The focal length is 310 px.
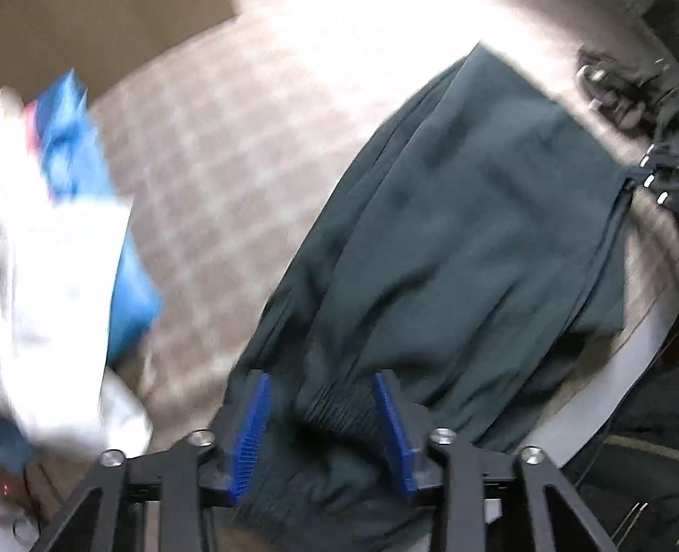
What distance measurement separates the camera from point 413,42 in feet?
0.747

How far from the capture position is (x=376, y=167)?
195mm

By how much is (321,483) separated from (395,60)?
33.0cm

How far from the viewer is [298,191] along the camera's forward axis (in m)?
0.202

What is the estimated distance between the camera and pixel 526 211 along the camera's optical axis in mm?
197

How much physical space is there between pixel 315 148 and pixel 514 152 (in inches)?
5.99

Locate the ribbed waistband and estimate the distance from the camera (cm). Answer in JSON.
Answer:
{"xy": [337, 408], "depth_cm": 16.6}

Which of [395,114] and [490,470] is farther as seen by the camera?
[395,114]

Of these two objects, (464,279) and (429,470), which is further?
(464,279)

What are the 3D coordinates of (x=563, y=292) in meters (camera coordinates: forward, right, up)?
(0.184, 0.164, -0.009)

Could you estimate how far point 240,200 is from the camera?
0.200 metres

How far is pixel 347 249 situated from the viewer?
18.2 centimetres

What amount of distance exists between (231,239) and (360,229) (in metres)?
0.084

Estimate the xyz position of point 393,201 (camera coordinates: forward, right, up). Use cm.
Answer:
(18.9, 3.4, 4.7)

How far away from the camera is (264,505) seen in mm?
164

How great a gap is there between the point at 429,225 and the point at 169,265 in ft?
0.574

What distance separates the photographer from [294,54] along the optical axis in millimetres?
221

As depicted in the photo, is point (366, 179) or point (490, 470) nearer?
point (490, 470)
